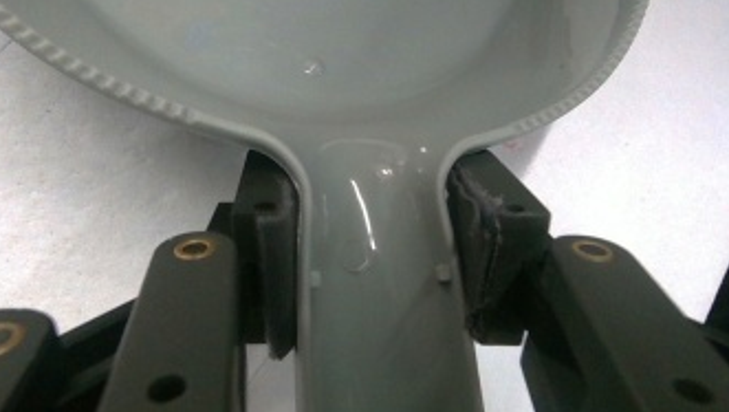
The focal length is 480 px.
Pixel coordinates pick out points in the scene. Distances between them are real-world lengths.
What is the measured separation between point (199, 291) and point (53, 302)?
58 millimetres

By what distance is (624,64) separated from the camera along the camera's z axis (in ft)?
0.537

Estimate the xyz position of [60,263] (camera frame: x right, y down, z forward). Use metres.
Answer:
(-0.067, 0.013, 0.101)

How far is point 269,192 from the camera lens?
8.2 cm

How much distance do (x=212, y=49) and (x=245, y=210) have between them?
2.04 inches

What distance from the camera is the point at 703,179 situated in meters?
0.165

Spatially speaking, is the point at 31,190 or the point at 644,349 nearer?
the point at 644,349

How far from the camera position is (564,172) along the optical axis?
0.485 feet

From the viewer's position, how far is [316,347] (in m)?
0.080

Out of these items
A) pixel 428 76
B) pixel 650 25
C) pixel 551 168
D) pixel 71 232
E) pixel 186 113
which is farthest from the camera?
pixel 650 25

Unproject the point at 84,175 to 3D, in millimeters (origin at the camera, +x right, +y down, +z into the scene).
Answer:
(-64, -7, 106)

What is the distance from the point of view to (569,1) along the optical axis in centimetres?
12.4

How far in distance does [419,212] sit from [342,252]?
16 millimetres

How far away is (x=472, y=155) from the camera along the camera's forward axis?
97 millimetres

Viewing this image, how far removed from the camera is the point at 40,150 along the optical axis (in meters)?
0.104

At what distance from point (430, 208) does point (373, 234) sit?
0.012 metres

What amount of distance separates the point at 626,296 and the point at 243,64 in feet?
0.294

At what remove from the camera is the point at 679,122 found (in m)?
0.166

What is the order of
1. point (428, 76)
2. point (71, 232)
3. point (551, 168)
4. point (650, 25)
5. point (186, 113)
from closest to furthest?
point (186, 113), point (71, 232), point (428, 76), point (551, 168), point (650, 25)

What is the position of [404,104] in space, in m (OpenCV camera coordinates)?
(0.009, -0.024, 0.116)

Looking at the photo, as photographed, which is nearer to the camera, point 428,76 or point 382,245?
point 382,245

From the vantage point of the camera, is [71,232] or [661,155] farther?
[661,155]

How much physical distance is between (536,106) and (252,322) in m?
0.074
